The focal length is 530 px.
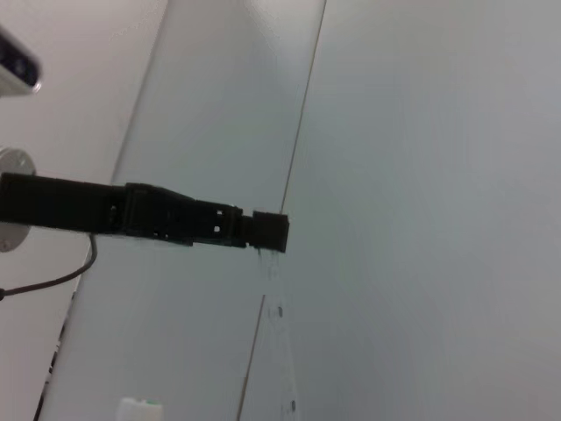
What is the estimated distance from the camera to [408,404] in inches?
20.70

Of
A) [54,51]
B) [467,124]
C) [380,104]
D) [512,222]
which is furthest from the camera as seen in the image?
[54,51]

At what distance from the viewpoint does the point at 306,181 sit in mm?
702

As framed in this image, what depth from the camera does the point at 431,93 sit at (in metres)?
0.641

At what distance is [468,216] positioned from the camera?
0.560 meters

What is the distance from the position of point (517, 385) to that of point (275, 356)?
0.268m

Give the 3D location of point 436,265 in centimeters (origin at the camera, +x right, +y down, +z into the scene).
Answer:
(15.7, 5.6, 56.0)

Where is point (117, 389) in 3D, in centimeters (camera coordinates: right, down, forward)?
(-24.2, 25.5, 76.7)

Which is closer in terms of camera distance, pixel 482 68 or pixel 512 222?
pixel 512 222

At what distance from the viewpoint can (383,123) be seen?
2.182 feet

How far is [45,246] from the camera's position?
33.84 inches

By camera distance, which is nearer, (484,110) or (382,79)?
(484,110)

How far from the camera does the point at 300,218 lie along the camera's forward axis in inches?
26.98

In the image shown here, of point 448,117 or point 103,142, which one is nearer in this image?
point 448,117

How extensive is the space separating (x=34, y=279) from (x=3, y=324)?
0.078m

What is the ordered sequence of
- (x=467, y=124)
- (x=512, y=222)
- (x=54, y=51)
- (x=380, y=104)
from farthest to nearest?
(x=54, y=51), (x=380, y=104), (x=467, y=124), (x=512, y=222)

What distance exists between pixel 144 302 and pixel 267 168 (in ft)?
0.903

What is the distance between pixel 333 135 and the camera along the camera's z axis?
2.309 ft

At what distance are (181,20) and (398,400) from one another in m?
0.793

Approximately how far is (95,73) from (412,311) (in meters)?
0.685

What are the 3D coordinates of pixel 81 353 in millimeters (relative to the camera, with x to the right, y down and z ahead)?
(-321, 223, 839)

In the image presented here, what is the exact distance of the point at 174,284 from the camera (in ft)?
2.540

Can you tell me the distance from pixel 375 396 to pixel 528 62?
1.293 feet
